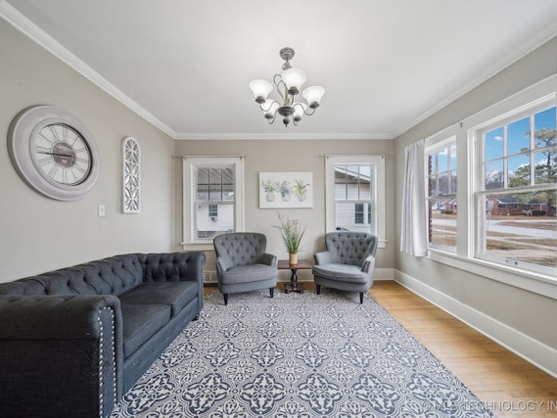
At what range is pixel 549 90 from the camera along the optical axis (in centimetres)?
169

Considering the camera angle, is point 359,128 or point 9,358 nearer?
point 9,358

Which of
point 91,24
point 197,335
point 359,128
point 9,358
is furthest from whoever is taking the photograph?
point 359,128

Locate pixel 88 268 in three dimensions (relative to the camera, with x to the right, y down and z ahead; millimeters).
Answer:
(-1645, 520, 2054)

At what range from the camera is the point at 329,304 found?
301 centimetres

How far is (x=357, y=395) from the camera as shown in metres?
1.55

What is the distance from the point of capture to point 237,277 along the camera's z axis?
10.2 ft

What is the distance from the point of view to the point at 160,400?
157cm

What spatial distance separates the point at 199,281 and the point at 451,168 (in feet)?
11.3

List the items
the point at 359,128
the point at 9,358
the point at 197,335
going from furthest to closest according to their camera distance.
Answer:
the point at 359,128
the point at 197,335
the point at 9,358

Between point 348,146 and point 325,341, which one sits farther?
point 348,146

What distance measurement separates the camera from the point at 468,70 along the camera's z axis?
7.19 feet

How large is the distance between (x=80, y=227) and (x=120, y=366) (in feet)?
4.69

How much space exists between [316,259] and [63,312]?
9.39ft

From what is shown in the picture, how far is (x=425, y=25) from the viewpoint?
1665 millimetres

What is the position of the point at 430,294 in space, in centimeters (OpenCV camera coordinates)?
(207, 116, 304)

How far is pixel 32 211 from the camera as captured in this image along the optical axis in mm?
1804

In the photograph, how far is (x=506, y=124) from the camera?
214 centimetres

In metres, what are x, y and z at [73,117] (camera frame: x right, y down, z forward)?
(-1.81, -0.81, 2.11)

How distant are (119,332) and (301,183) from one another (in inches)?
125

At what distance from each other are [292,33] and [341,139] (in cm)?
253

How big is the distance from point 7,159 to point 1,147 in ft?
0.26

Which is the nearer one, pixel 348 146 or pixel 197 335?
pixel 197 335
